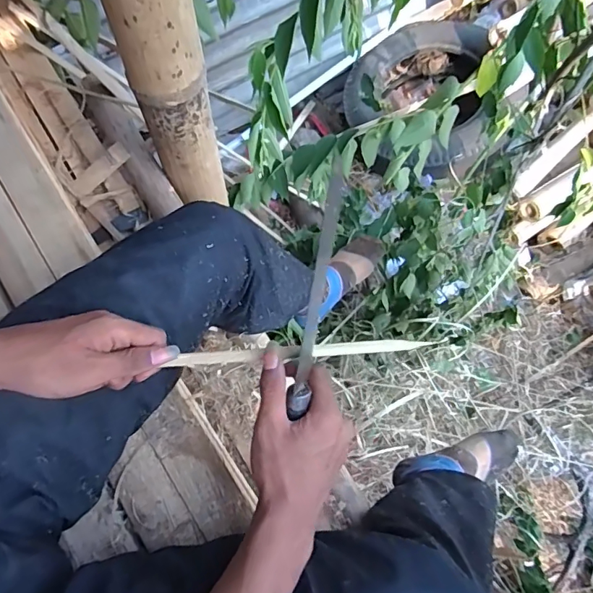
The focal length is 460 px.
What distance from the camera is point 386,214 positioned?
3.414 feet

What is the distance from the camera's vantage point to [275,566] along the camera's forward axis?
12.58 inches

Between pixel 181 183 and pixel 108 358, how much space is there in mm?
344

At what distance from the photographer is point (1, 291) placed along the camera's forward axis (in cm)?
51.4

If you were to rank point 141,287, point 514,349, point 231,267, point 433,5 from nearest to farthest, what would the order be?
point 141,287
point 231,267
point 514,349
point 433,5

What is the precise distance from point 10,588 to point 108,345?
18.8cm

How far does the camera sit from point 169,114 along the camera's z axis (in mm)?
507

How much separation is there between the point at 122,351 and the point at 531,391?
1142 mm

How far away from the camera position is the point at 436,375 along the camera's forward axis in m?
1.140

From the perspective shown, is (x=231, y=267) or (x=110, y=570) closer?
(x=110, y=570)

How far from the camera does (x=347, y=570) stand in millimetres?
360

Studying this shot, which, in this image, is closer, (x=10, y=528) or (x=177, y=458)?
(x=10, y=528)

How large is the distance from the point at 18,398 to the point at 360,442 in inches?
34.23

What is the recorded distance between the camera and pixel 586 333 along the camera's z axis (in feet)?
4.202

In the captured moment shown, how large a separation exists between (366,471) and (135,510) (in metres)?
0.755

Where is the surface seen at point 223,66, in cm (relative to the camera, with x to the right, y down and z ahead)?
(-20.6, -64.4, 129.4)

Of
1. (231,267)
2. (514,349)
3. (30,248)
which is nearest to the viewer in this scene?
(231,267)

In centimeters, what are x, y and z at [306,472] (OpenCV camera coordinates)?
(0.7, 13.2, 34.6)

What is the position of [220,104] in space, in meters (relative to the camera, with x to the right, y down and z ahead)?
(-0.227, -0.572, 1.372)

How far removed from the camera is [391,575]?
35.3 centimetres

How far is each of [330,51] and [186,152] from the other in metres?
1.059

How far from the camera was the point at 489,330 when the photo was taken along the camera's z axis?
4.177 feet

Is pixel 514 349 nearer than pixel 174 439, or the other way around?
pixel 174 439
